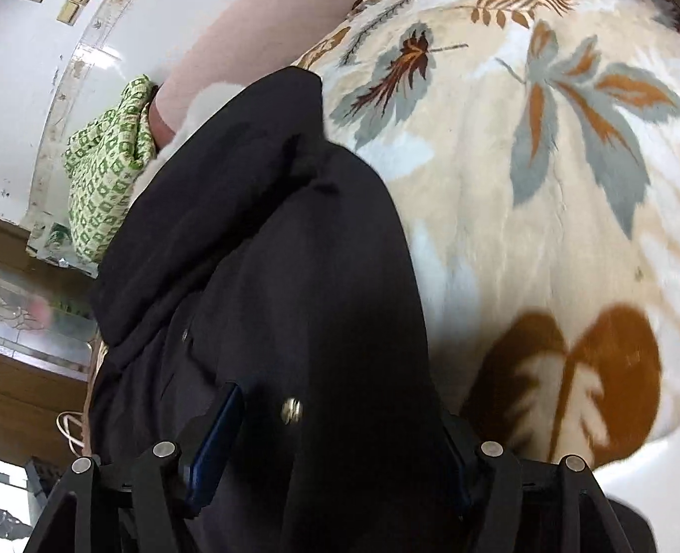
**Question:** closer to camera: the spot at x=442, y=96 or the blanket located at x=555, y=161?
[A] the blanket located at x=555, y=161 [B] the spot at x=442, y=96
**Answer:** [A]

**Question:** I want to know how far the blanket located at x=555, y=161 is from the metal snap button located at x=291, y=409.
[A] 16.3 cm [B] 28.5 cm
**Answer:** [A]

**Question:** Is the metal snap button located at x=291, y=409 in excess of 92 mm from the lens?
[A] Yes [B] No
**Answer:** [A]

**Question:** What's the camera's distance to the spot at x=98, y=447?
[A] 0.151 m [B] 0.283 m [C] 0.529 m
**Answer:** [B]

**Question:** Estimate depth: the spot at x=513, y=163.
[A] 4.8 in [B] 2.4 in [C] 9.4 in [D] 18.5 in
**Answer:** [A]

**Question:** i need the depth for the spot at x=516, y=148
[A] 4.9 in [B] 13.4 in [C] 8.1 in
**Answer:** [A]

